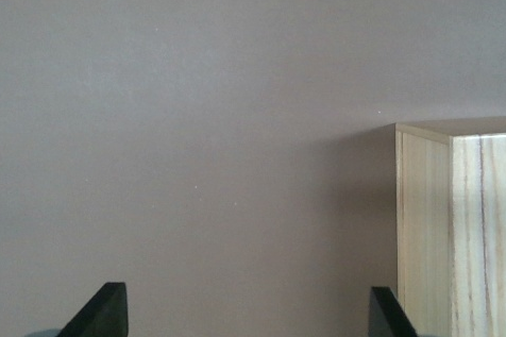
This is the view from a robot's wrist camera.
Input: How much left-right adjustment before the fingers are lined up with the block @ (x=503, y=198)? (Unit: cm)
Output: right: 24.1
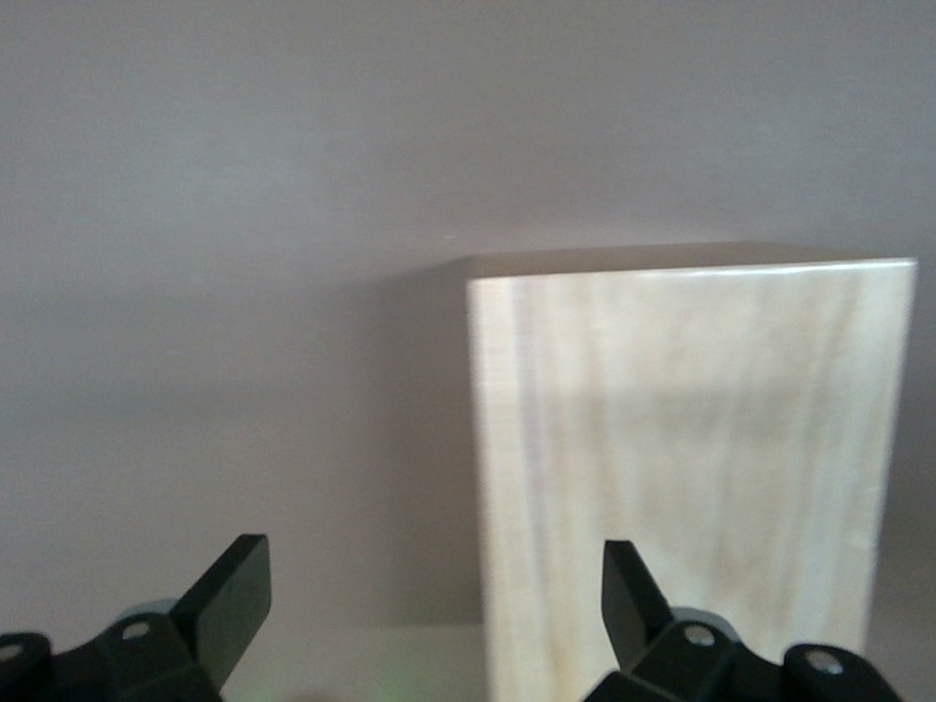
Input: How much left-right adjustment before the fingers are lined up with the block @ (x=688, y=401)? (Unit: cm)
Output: right: 14.2
